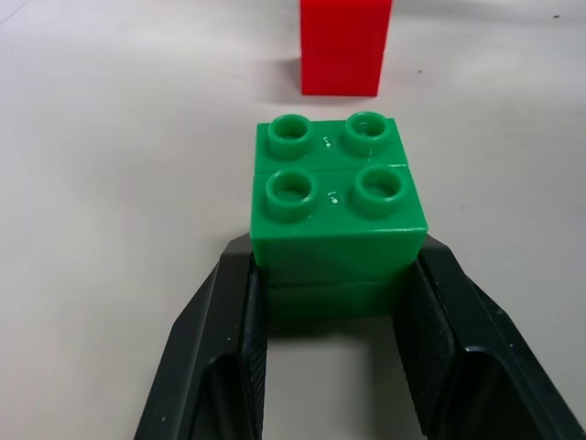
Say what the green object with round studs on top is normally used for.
Building toy structures
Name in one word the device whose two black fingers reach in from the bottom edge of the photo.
Gripper
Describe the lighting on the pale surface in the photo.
The surface is brightly lit, with soft shadows near the objects.
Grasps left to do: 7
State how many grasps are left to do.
There are 7 grasps left to do.
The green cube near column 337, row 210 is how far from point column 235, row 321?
The distance of point column 235, row 321 from the green cube near column 337, row 210 is about 3 cm.
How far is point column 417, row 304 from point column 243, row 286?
The estimated distance from point column 243, row 286 to point column 417, row 304 is 4 cm.
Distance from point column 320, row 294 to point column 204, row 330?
The vector from point column 204, row 330 to point column 320, row 294 has a length of 3 cm.
